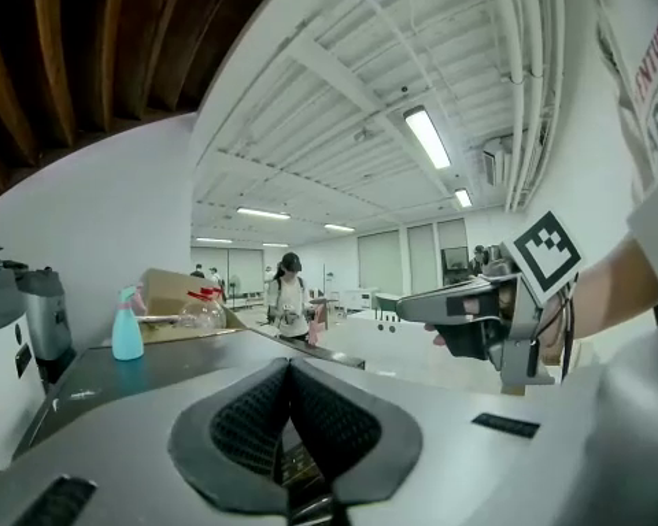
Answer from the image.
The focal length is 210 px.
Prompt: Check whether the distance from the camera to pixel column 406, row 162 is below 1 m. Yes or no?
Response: no

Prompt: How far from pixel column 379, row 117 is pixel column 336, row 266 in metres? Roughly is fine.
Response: 4.3 m

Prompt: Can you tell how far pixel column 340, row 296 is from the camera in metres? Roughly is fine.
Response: 5.7 m

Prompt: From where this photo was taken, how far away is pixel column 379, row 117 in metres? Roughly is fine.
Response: 1.7 m

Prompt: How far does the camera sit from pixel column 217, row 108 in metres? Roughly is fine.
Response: 1.2 m

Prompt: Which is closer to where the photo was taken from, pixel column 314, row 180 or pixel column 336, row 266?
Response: pixel column 314, row 180

